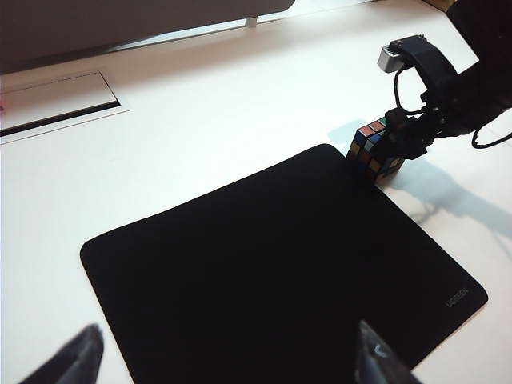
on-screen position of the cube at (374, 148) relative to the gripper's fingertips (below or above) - above
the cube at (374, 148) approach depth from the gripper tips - 0.38m
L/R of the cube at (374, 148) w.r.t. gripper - right
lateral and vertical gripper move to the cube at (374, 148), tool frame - right: 0.15m, then down: 0.10m
